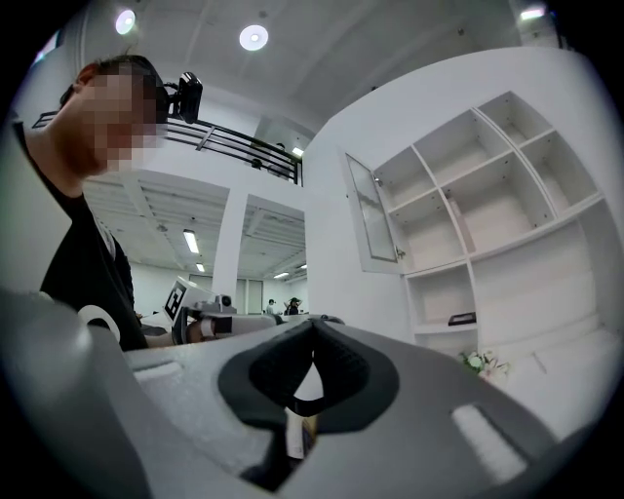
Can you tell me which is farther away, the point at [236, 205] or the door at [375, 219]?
That's the point at [236, 205].
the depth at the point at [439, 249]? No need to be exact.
The depth is 65 centimetres.
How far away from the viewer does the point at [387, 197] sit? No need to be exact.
Around 80 centimetres.
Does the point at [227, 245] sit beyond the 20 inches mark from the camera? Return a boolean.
True
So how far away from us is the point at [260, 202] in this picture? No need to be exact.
About 173 centimetres.
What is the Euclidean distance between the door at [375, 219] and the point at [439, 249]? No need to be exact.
Close to 44 centimetres.
